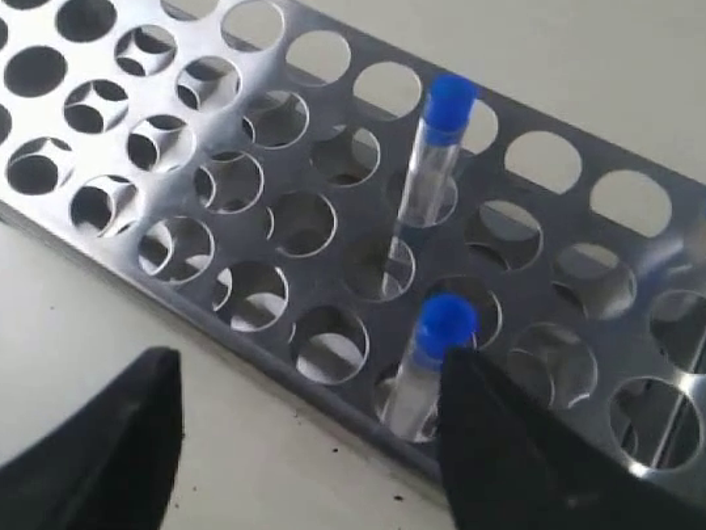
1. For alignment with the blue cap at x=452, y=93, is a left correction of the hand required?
no
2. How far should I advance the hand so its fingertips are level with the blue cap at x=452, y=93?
roughly 61 mm
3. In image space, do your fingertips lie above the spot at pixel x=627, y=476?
yes
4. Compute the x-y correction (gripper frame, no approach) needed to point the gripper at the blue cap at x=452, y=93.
right: 36 mm and up: 45 mm
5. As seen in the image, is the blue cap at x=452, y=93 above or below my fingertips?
above
